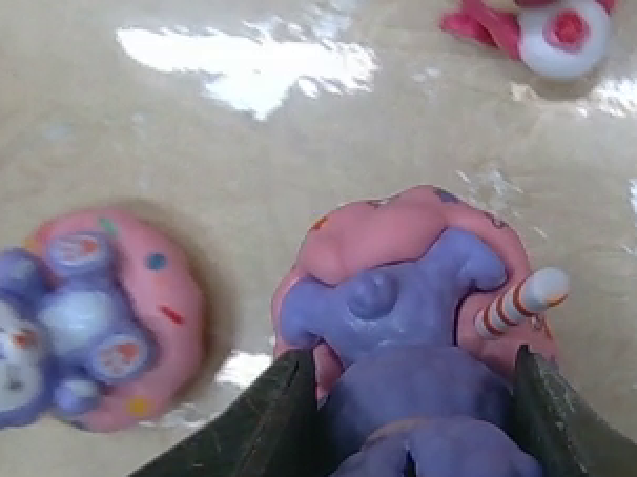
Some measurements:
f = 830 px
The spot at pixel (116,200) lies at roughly 25.0cm from the camera.
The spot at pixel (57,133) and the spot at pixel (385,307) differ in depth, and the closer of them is the spot at pixel (385,307).
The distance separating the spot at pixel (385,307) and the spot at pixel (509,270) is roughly 2.6cm.
